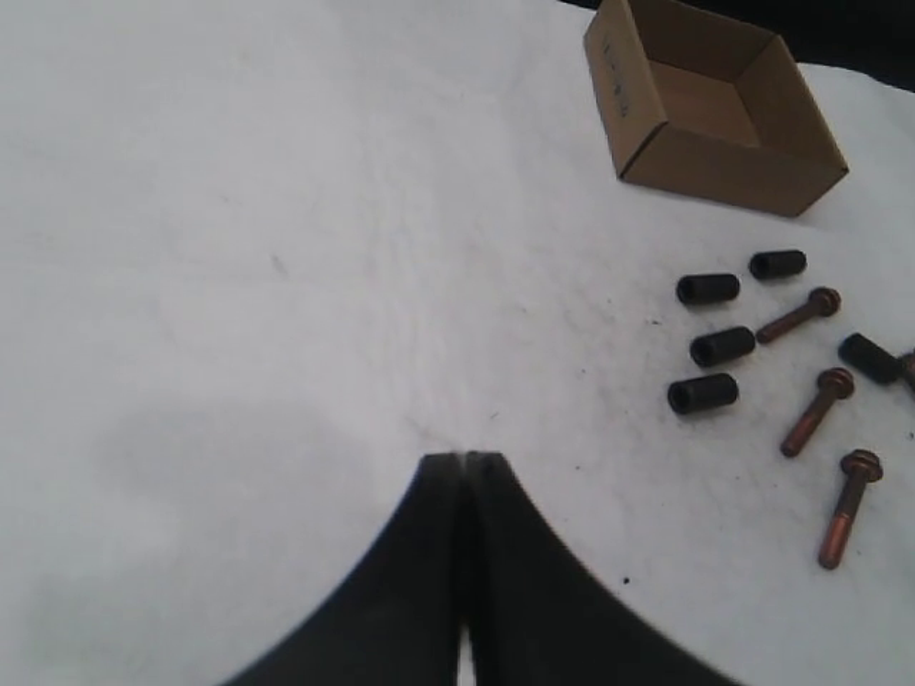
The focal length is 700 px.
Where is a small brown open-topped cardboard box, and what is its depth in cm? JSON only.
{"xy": [709, 113], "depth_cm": 55.0}
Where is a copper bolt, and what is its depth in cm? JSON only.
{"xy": [862, 468], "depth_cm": 38.1}
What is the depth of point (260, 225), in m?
0.34
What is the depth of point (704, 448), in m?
0.36
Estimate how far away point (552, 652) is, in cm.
6.5
